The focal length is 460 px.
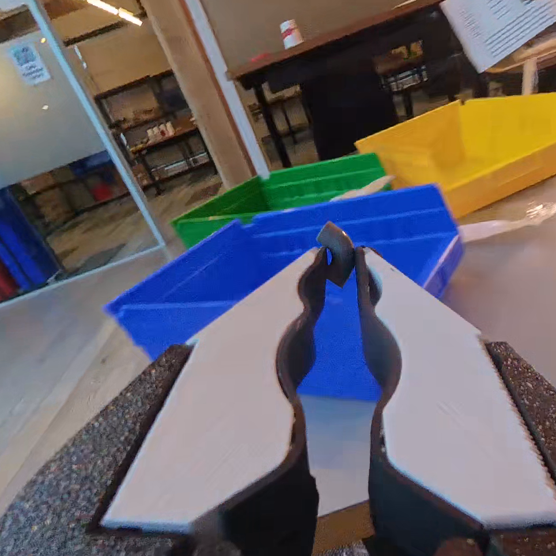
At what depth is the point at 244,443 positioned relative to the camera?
0.075 m

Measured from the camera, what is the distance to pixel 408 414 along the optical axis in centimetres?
7.6

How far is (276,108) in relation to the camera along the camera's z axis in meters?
4.795

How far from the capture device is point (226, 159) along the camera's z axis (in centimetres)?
290.7

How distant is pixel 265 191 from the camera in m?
0.899

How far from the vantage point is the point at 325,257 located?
13.2 centimetres

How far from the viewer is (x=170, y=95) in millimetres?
4916

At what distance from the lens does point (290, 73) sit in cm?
198.9

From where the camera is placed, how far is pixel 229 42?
391.8 centimetres
